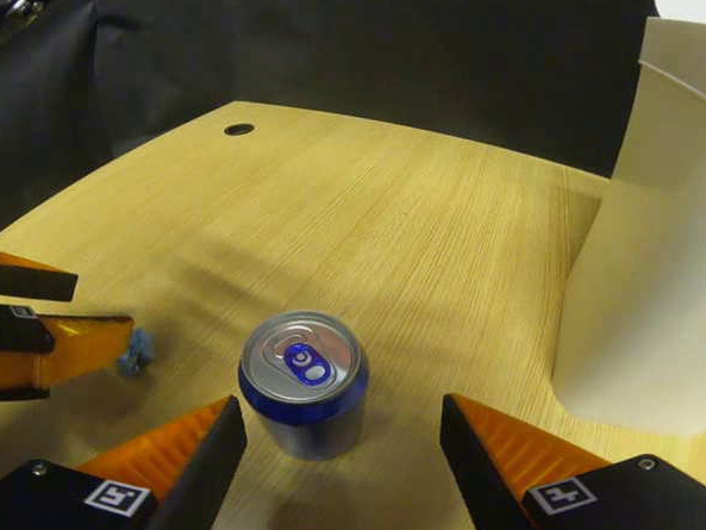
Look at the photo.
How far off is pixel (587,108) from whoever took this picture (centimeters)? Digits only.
41

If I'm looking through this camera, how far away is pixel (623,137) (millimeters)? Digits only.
405

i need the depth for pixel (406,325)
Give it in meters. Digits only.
0.30

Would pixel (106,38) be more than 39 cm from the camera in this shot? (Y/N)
Y

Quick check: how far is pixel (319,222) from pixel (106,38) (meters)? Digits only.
0.66

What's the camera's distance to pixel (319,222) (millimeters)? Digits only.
397

